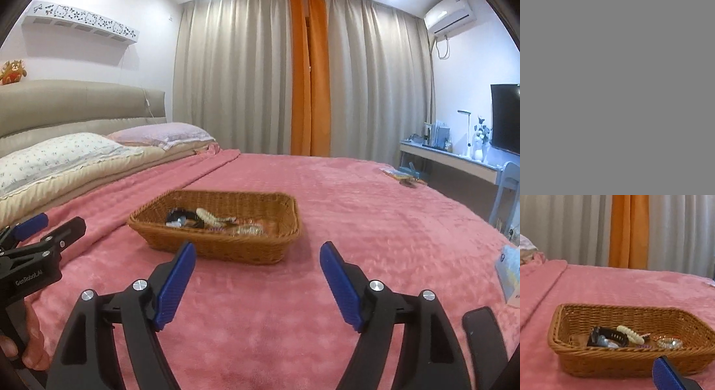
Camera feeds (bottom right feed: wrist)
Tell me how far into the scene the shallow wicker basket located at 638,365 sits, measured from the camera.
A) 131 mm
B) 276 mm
B) 276 mm
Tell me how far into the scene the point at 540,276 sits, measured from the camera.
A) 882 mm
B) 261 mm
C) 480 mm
A) 882 mm
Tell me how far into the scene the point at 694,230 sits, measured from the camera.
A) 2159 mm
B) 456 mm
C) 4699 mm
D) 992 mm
A) 2159 mm
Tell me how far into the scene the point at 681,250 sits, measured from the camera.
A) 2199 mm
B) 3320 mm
A) 2199 mm
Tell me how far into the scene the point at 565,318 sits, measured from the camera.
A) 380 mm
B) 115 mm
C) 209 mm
A) 380 mm
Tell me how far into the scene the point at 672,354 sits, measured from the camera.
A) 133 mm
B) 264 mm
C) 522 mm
B) 264 mm
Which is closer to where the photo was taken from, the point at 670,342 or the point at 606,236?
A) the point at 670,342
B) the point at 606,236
A) the point at 670,342
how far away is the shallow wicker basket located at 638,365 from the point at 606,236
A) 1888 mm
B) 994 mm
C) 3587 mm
A) 1888 mm
